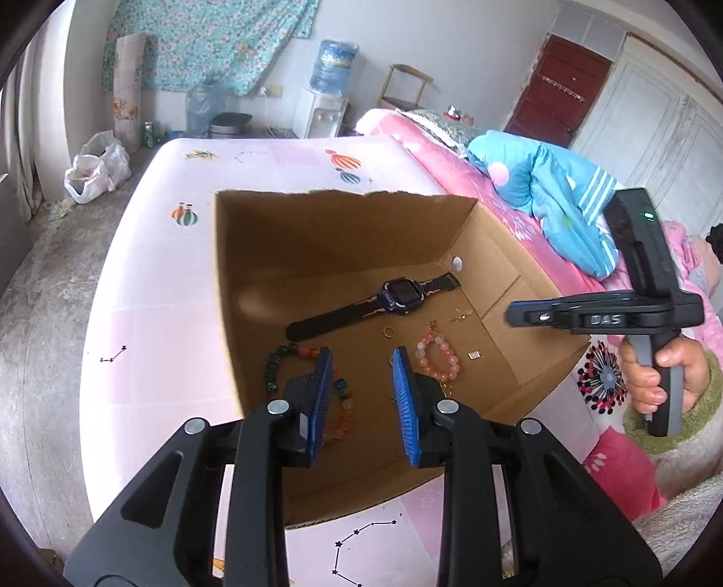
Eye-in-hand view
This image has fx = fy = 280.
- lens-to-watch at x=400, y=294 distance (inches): 12
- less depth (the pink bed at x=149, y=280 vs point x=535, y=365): pink bed at x=149, y=280
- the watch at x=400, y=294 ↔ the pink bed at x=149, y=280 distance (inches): 11
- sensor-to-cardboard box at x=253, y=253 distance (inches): 10
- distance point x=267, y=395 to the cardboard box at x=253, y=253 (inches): 5
